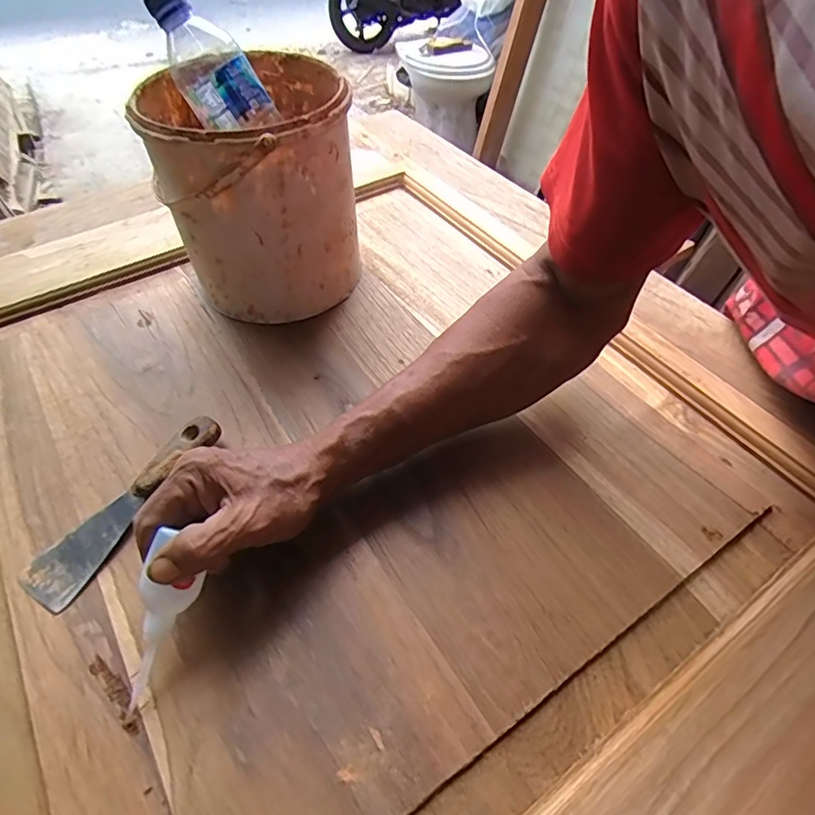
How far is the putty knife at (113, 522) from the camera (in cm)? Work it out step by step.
Edges: (33, 599), (214, 420)
Real size across the line of sight ~ 18.8 cm
Apparent size = sqrt((214 - 33)**2 + (599 - 420)**2) = 255 px
Focal length ~ 530 px
Distance from the camera = focal length * real size / apparent size = 530 * 18.8 / 255 = 39.1 cm
